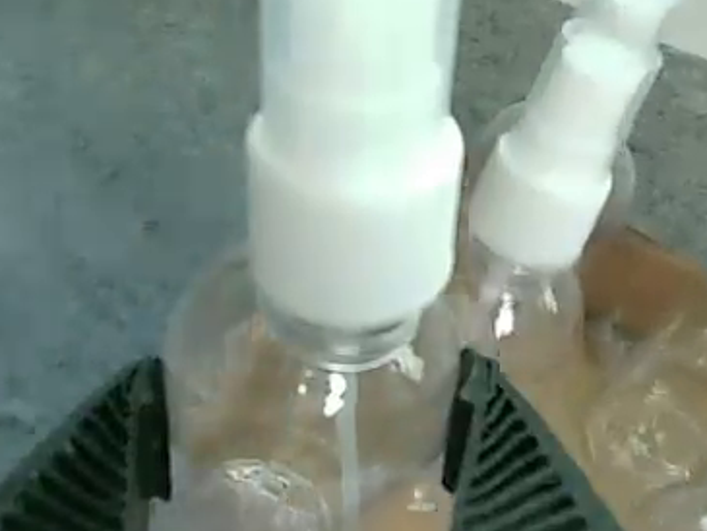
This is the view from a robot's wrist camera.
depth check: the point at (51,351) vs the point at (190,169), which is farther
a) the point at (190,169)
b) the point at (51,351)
a
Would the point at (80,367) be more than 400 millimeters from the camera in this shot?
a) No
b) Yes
a
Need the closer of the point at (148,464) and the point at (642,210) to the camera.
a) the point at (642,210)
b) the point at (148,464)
b
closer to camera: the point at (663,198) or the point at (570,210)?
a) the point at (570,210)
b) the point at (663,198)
a
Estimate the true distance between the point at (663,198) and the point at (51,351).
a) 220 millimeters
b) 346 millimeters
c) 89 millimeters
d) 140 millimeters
a
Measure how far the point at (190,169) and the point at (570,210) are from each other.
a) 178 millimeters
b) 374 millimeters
a
